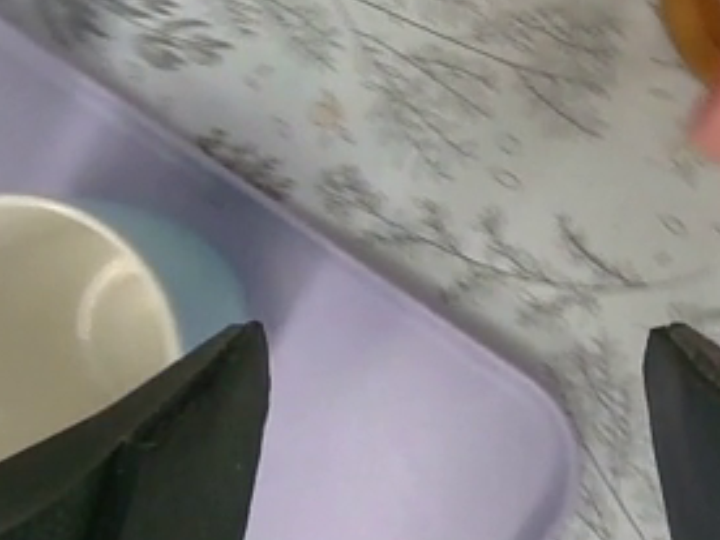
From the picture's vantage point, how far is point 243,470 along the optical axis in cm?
13.5

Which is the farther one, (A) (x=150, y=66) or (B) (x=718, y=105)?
(A) (x=150, y=66)

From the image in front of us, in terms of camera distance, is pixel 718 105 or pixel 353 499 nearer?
pixel 718 105

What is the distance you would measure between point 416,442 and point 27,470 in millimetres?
247

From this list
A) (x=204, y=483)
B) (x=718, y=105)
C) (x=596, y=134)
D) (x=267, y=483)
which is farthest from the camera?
(x=267, y=483)

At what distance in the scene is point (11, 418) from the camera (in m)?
0.299

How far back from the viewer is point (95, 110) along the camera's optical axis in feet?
1.138

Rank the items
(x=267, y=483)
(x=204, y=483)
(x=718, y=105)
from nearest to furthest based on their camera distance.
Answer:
(x=204, y=483)
(x=718, y=105)
(x=267, y=483)

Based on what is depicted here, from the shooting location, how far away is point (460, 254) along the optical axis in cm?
33.1

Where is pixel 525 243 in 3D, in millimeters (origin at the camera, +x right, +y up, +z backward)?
(54, 9, -328)

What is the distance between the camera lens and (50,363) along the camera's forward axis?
1.084 feet

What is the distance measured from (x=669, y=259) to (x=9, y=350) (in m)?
0.203

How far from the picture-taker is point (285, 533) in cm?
34.3

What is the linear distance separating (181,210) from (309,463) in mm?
93

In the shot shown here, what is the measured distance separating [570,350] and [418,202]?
0.069 m

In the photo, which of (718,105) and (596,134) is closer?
(718,105)

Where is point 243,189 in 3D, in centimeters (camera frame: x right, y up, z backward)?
(-3.6, 2.6, -33.1)

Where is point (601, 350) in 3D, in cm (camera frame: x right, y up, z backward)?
(7.8, -2.6, -32.5)

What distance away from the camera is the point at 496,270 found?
1.081ft

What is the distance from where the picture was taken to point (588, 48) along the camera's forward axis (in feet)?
1.054

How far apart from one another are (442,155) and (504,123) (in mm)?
23

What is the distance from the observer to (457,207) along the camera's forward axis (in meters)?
0.331

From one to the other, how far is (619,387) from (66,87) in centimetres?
20.7
